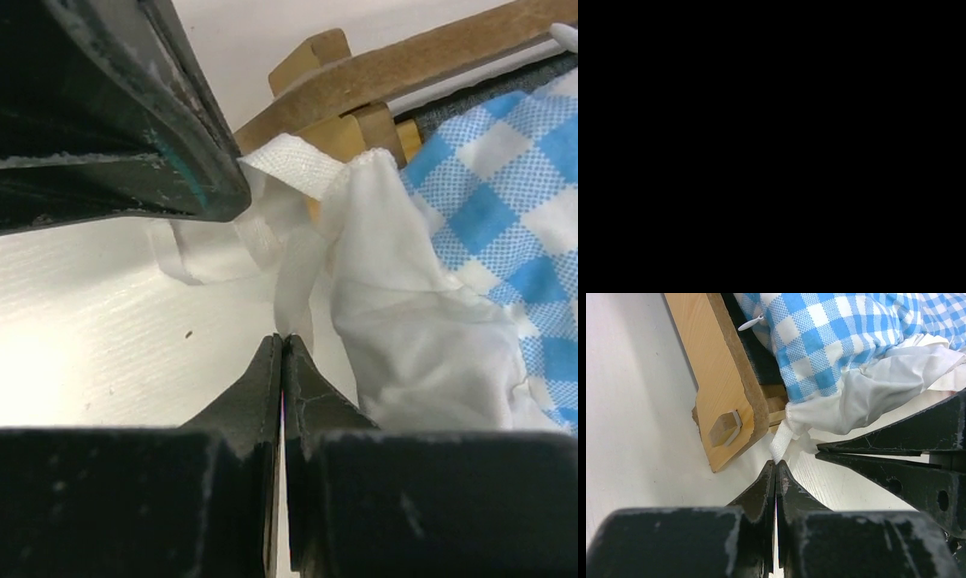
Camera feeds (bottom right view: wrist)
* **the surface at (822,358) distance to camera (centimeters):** 11.5
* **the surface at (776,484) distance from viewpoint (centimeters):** 10.2
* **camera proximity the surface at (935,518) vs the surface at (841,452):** surface at (935,518)
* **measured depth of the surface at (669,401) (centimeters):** 20.3
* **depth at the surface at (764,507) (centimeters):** 7.7
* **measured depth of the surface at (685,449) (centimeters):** 19.5
